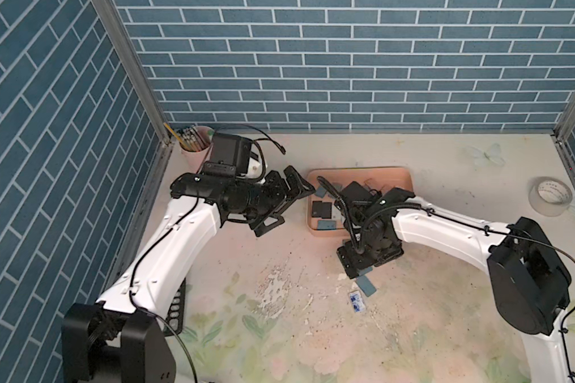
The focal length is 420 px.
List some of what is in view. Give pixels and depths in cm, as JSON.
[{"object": "tape roll", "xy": [549, 196], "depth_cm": 110.1}]
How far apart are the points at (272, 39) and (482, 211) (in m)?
0.69
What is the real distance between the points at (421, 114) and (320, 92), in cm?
30.4
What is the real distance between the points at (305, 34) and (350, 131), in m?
0.35
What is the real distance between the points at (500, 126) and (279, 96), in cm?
67.0
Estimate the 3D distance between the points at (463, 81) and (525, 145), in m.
0.29
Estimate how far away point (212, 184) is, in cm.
59.0
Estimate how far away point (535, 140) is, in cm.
122.8
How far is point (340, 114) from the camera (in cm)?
123.0
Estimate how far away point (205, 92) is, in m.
1.17
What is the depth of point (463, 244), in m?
0.57
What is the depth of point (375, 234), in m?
0.70
